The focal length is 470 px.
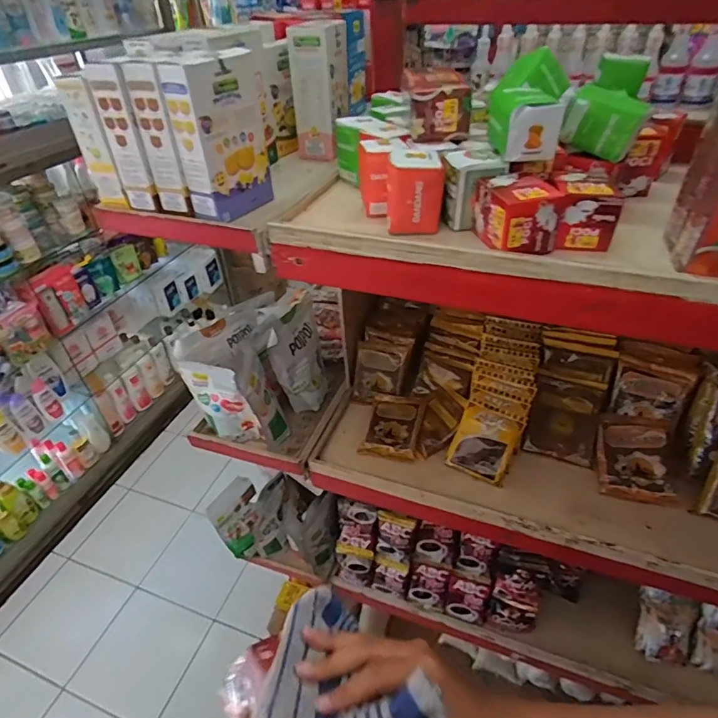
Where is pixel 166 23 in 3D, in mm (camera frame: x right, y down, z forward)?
(-716, -1252, 1745)

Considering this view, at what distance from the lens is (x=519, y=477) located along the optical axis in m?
0.74

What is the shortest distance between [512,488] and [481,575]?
0.966 feet

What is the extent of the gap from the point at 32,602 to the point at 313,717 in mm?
1716

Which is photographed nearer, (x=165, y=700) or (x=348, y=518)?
(x=348, y=518)

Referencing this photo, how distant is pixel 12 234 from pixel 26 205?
0.18 m

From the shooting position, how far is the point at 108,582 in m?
1.56

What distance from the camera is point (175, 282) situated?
7.123ft

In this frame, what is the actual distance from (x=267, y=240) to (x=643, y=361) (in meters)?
0.62

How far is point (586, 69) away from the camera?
879mm

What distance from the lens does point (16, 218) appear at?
140.2 centimetres

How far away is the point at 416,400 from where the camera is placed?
0.83m

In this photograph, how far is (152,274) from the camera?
2.09 m

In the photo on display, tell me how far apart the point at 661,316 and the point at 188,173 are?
1.642ft

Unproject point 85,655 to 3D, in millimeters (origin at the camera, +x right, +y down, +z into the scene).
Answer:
(-819, 886, 1400)

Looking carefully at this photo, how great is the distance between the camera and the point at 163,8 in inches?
67.29

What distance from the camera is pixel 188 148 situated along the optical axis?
493 mm

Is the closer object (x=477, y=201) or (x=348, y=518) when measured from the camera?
(x=477, y=201)

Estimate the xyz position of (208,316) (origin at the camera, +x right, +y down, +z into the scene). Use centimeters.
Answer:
(-78.2, -22.3, 242.8)

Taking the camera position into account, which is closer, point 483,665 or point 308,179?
point 308,179

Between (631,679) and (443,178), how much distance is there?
954mm

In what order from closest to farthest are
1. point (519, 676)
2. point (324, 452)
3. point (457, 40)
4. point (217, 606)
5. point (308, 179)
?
point (308, 179) < point (324, 452) < point (519, 676) < point (217, 606) < point (457, 40)

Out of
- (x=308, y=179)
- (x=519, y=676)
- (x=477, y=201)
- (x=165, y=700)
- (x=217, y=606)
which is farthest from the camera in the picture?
(x=217, y=606)
